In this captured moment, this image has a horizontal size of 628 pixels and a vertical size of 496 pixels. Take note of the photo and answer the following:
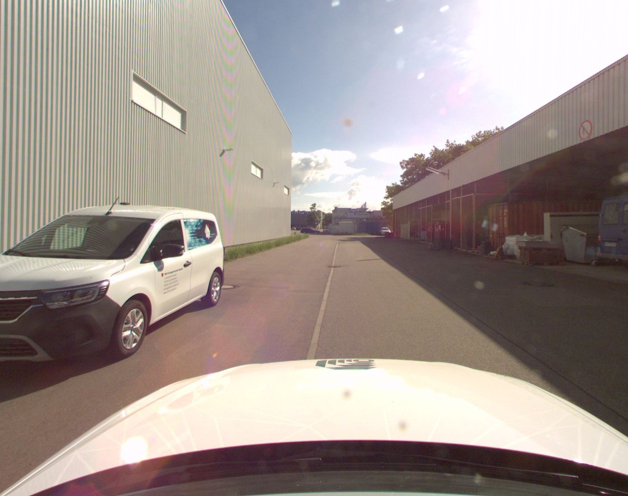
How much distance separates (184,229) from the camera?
5878 millimetres

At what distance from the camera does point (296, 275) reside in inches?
456

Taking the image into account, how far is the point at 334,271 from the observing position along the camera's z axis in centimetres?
1322

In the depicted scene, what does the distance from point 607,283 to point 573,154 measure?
1230cm

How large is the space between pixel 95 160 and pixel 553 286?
12.8 m

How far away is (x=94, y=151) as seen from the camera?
35.3 feet

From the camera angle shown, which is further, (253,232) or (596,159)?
(253,232)

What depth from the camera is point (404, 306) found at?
679 cm

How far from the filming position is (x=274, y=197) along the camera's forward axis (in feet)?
124

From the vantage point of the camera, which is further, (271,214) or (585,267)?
(271,214)

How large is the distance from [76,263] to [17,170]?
245 inches

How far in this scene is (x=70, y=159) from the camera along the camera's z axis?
9.86m

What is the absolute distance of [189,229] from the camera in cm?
607

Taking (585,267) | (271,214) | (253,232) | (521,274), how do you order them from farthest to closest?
(271,214), (253,232), (585,267), (521,274)

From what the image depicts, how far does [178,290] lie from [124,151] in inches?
346

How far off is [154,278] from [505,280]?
847 cm

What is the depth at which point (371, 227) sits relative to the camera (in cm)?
7762

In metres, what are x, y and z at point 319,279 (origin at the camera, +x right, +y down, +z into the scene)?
(0.20, 0.93, 10.81)

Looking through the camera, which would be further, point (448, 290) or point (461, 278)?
point (461, 278)

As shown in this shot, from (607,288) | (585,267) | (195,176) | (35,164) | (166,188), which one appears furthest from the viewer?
(195,176)

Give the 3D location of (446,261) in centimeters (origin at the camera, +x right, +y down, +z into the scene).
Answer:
(568, 56, 1491)

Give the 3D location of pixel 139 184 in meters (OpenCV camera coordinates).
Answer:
(-6.15, -2.24, 13.09)

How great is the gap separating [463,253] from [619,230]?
8.81 metres
